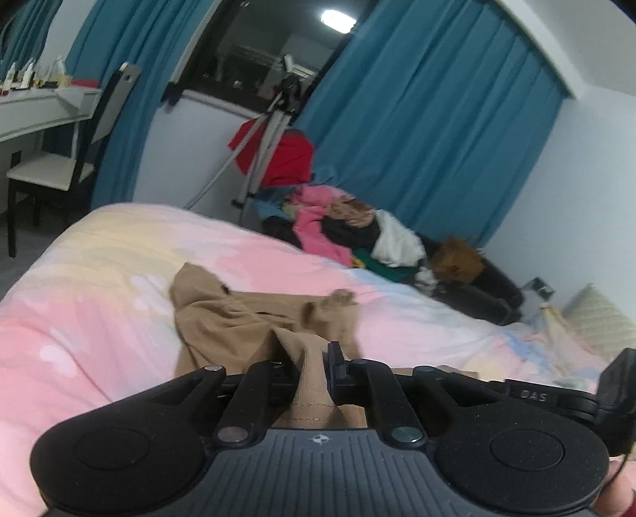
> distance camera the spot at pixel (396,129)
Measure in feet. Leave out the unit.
5.0
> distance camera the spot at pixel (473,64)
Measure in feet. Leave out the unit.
4.3
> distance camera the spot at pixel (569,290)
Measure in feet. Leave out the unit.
4.3
